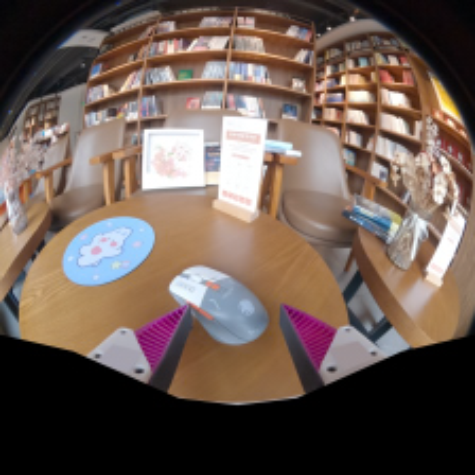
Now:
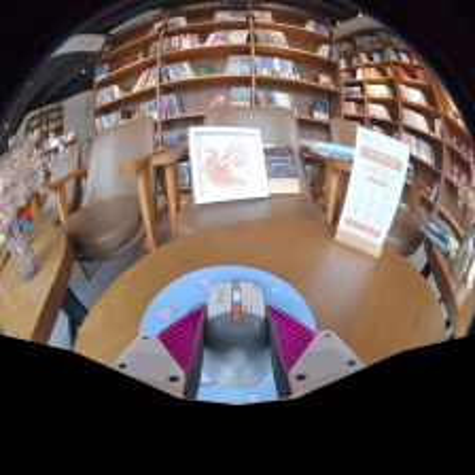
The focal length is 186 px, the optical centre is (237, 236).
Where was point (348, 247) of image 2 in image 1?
[222, 213]
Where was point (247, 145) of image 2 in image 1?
[191, 143]
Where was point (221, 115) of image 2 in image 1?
[177, 118]
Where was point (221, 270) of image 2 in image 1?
[120, 219]
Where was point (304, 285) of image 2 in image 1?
[162, 229]
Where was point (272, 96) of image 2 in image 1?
[242, 100]
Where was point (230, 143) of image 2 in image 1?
[176, 141]
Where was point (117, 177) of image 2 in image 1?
[93, 168]
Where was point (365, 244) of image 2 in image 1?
[237, 211]
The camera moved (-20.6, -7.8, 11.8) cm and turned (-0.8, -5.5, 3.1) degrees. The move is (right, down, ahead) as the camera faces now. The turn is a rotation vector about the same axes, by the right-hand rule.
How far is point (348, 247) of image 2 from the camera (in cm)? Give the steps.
Same point in image 1: (222, 213)
Lens distortion: too large to triangulate
Depth ≈ 30.5 cm
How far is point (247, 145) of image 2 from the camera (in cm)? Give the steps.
Same point in image 1: (191, 143)
Lens distortion: too large to triangulate
Depth ≈ 66.3 cm
